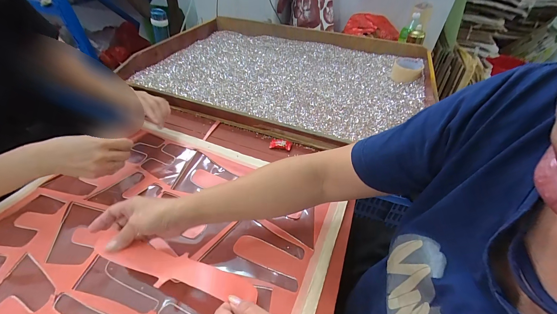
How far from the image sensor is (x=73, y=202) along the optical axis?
44.0cm

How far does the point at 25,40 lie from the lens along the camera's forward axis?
518mm

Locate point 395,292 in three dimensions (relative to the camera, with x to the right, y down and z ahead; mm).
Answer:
(133, 154, 272)

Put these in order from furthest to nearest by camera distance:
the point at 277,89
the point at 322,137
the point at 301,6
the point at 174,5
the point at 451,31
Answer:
the point at 174,5, the point at 451,31, the point at 301,6, the point at 277,89, the point at 322,137

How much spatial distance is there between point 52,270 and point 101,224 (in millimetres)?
108

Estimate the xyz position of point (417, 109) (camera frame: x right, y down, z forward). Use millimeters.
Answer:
(382, -129, 655)

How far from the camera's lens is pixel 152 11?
42.17 inches

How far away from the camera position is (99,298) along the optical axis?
0.329 metres

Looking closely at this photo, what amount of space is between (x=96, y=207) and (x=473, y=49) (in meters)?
2.105

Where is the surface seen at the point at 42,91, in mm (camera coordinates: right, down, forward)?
(-573, -159, 579)

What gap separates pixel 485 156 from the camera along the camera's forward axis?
212mm

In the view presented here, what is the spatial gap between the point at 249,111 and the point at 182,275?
46.0 cm

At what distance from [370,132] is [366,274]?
33.3cm

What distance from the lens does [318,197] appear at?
0.355 metres

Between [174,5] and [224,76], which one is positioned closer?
[224,76]

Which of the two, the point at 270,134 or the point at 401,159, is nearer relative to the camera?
the point at 401,159

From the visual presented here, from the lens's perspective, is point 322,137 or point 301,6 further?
point 301,6

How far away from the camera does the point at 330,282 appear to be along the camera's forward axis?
1.157ft

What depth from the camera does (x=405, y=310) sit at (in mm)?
251

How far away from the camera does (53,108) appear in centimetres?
60.5

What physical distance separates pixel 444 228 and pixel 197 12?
5.099 feet

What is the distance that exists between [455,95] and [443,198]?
4.51 inches

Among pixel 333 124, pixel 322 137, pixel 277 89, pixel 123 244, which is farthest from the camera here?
pixel 277 89
